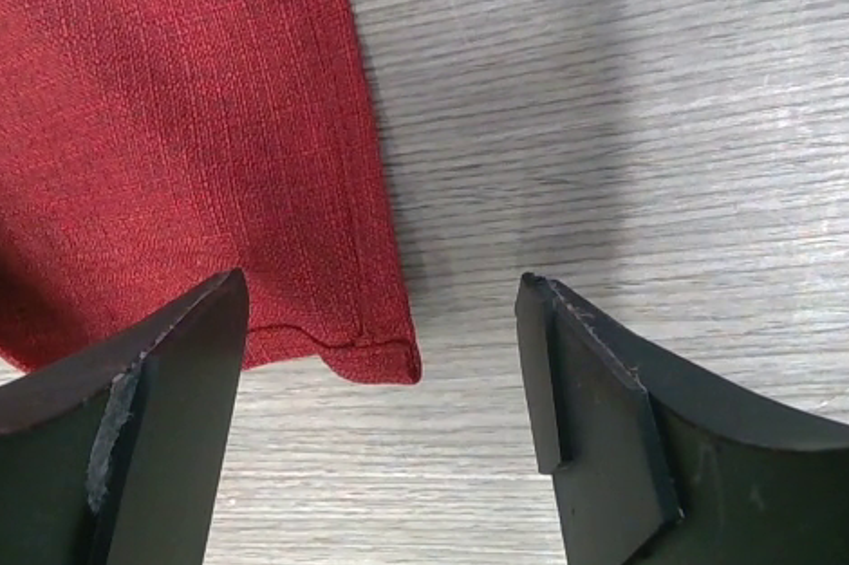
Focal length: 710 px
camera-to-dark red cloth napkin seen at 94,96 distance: 16.7 cm
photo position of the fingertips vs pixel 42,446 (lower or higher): Higher
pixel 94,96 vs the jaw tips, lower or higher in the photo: Higher
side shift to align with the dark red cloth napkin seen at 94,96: Left by 6.9 cm
